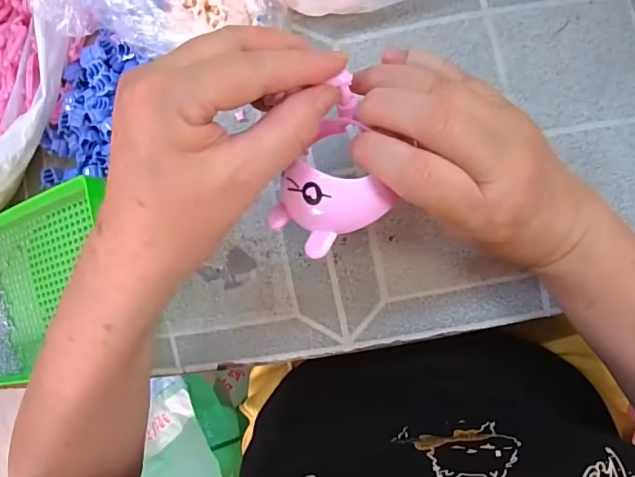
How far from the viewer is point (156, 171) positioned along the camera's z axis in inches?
7.12

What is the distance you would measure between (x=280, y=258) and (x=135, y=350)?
0.14m

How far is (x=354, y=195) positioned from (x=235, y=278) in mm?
172

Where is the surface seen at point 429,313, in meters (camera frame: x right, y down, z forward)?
(0.074, 0.050, 0.326)

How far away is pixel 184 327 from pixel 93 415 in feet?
0.45

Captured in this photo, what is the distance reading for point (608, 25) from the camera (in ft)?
0.92

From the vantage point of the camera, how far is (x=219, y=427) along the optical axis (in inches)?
20.38

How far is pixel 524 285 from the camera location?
12.26 inches

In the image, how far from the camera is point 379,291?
0.33 m

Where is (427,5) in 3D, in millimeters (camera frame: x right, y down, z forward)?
(73, -162, 313)

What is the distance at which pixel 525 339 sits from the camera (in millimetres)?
391

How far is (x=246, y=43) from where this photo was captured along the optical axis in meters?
0.21

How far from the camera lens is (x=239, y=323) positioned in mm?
363

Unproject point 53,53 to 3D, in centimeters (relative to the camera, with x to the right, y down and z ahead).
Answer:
(-21.3, -14.6, 33.9)

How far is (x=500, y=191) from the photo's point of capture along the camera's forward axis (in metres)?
0.20
